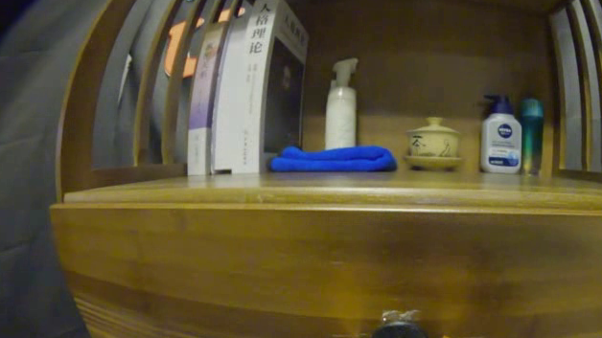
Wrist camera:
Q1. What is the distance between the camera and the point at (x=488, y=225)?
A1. The point at (x=488, y=225) sits about 111 mm away.

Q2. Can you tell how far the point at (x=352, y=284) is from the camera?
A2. I'd estimate 129 mm.

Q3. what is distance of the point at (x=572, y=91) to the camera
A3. The point at (x=572, y=91) sits about 320 mm away.

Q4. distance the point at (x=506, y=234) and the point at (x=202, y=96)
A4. Just about 377 mm.

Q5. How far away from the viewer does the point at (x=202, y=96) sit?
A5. It's roughly 378 mm from the lens.

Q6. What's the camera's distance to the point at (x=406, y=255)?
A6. The depth is 122 mm.

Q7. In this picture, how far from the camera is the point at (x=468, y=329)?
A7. Close to 110 mm.

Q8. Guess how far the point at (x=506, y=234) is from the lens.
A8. Its depth is about 108 mm.

